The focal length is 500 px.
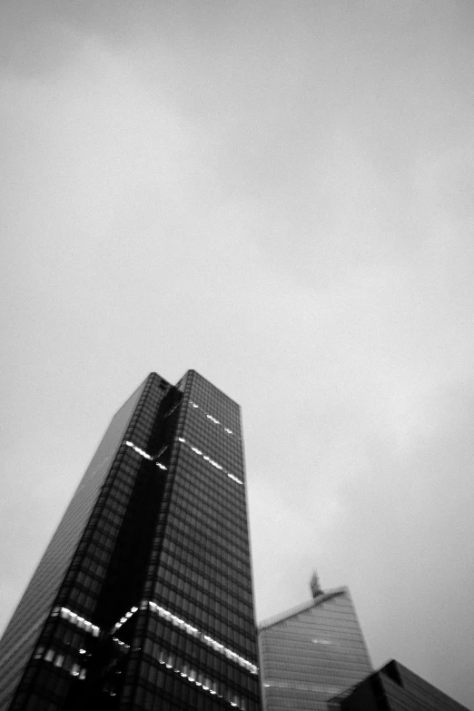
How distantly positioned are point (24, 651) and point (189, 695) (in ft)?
81.3

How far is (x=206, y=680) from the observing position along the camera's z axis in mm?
70375

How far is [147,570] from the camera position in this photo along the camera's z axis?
79.7 meters

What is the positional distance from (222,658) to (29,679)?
28.1 meters

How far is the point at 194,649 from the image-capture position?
7294cm

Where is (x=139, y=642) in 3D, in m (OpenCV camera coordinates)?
(-13.21, 38.82, 67.56)

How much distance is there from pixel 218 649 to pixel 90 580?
74.4 ft

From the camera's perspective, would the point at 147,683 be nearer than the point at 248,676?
Yes

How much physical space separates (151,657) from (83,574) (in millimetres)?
19106

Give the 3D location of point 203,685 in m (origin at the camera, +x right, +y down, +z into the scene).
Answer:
(-4.61, 45.84, 69.44)

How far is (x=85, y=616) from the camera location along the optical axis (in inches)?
2901

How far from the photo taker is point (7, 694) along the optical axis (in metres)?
63.0

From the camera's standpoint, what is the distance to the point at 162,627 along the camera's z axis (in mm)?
72000

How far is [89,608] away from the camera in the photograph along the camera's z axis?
75.2 meters

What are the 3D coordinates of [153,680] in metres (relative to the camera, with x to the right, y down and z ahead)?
(-10.69, 41.83, 64.25)

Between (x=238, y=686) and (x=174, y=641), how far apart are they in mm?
12316

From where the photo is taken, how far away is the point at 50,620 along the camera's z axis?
69688 millimetres

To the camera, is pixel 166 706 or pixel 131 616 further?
pixel 131 616

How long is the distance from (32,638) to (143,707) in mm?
22780

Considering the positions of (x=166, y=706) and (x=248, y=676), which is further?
(x=248, y=676)

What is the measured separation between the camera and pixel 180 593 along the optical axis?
79.1 meters
